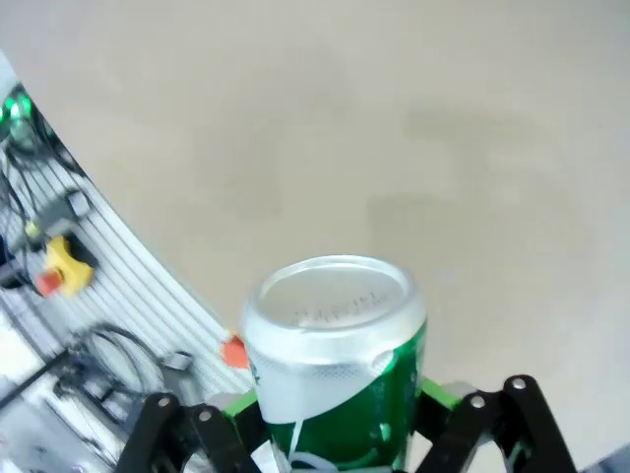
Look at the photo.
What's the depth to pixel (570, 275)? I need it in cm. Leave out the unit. 21.4
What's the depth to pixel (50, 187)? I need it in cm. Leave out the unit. 46.2
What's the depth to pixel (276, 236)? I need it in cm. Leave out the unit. 26.5
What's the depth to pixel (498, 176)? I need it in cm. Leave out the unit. 20.4
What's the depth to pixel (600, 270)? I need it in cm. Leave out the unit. 20.5
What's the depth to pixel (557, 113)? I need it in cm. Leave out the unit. 17.6
